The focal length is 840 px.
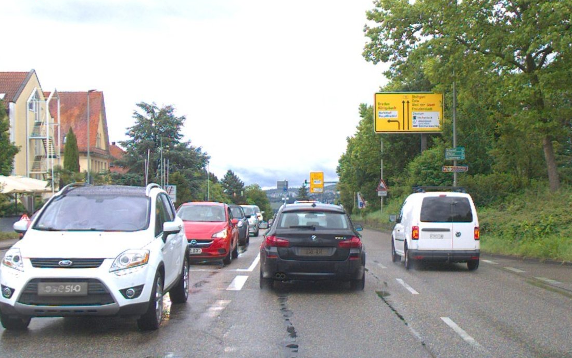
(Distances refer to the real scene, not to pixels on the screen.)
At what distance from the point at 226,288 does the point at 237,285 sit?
2.70 feet

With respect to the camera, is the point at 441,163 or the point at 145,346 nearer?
the point at 145,346

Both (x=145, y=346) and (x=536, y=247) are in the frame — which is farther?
(x=536, y=247)

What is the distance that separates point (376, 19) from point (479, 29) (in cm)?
398

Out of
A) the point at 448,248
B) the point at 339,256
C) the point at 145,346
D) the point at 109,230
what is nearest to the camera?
the point at 145,346

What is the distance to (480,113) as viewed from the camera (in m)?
38.1

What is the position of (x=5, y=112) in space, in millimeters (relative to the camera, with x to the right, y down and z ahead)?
(-23183, -5233, 71070)

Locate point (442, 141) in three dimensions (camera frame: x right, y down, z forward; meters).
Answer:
(7.13, -1.62, 38.02)

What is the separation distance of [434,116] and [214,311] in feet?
108

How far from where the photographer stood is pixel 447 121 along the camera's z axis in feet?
125

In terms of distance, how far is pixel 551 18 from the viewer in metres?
25.6

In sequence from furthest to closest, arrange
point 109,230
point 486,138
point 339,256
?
1. point 486,138
2. point 339,256
3. point 109,230

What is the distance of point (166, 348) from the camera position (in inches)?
345

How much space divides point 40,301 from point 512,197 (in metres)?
24.7

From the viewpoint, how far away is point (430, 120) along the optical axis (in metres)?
43.1

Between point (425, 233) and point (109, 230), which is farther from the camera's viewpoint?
point (425, 233)

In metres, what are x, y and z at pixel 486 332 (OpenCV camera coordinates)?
(2.37, 1.73, 9.78)

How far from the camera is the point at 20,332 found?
969cm

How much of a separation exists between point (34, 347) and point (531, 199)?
22.5 m

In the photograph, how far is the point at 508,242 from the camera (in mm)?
25343

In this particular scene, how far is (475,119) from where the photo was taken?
37.8 m

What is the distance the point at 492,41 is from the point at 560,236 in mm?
8026

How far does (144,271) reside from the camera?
31.8ft
